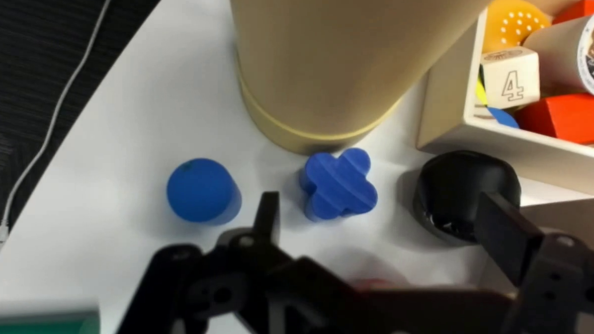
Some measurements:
Query: Need the closer of the cube @ x=510, y=79 and the tan bottle @ x=330, y=59 to the camera.
Result: tan bottle
Query: How far from the camera would you say the table @ x=146, y=124 is, in centimeters? Leave out the unit.
Result: 23.3
Query: As seen in the photo, which lies farther from the camera: the blue flower-shaped block @ x=341, y=184 or the point at x=392, y=131?
Result: point at x=392, y=131
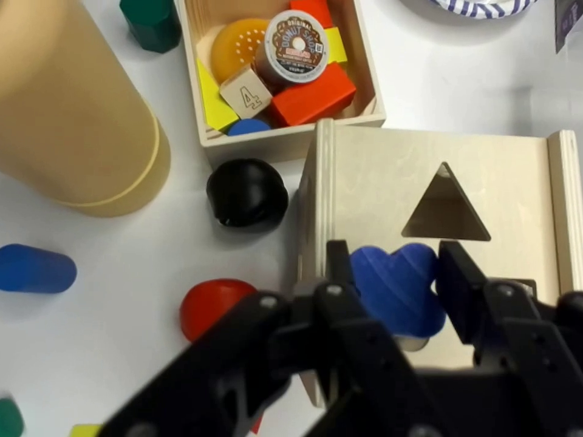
Query: Need the closer of the flowery blue block @ x=395, y=292 and the shape sorter @ x=374, y=182 to the camera.
Result: flowery blue block
Query: How far from the camera would you say the tan bottle @ x=70, y=122 is, in centimeters? Leave out the unit.
Result: 21.0
Query: As seen in the photo, which lies farther from the camera: the blue cylinder @ x=31, y=267 or the point at x=175, y=231?
Result: point at x=175, y=231
